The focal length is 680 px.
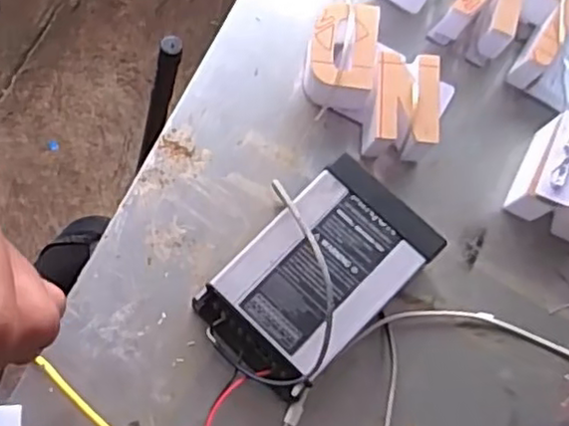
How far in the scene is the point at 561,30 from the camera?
671 mm

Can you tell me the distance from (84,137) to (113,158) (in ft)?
0.28

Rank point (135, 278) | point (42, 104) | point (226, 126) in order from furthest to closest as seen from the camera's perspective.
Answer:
point (42, 104), point (226, 126), point (135, 278)

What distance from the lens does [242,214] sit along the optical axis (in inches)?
23.87

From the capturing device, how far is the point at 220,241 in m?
0.59

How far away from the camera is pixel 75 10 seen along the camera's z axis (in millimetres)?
1506

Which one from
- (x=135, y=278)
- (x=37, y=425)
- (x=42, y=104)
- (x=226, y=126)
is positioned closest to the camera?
(x=37, y=425)

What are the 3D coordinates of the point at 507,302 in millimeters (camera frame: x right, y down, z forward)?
(185, 77, 630)

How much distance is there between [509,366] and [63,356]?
37.3cm

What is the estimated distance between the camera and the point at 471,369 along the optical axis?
0.61 metres

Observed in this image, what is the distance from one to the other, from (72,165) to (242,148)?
2.841ft

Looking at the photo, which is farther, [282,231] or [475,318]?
[475,318]

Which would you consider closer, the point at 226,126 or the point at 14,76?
the point at 226,126

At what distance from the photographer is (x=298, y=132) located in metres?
0.64

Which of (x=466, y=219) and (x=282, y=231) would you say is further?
(x=466, y=219)

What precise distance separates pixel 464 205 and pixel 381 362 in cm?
16.1

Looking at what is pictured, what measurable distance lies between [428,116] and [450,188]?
0.07 metres

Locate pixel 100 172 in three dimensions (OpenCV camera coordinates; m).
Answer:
(-0.386, -0.085, 1.389)

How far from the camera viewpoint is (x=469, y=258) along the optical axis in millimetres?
633

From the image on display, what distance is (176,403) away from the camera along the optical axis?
0.55m

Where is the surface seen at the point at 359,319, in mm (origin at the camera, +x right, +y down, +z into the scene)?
(56, 84, 557)

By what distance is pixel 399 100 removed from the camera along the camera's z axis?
0.63 m

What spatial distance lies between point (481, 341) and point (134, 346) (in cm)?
29.3
